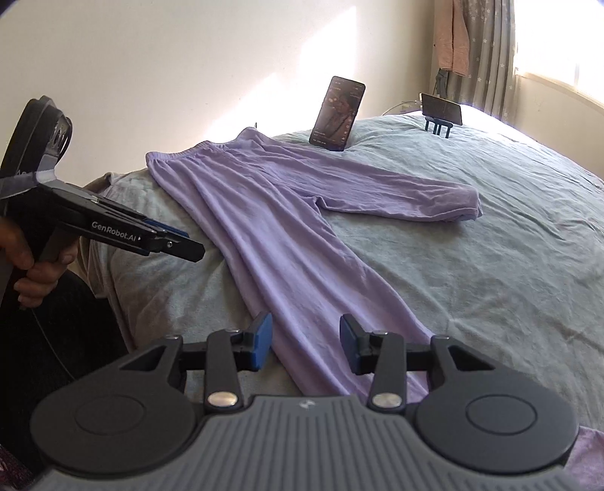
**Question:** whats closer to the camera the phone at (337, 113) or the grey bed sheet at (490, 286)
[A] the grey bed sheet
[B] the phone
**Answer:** A

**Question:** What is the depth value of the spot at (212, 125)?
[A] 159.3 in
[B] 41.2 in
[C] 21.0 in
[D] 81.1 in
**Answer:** B

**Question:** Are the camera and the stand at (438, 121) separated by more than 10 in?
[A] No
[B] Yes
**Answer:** B

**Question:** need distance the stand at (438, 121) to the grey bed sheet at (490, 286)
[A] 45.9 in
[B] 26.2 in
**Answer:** B

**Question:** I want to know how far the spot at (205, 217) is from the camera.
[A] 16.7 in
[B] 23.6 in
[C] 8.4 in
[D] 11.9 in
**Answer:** D

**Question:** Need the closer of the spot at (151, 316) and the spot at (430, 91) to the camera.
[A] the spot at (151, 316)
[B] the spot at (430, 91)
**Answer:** A

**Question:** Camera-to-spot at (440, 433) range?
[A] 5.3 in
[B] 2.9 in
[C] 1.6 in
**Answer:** C

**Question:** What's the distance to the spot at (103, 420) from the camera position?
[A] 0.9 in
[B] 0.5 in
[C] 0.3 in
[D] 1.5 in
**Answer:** D

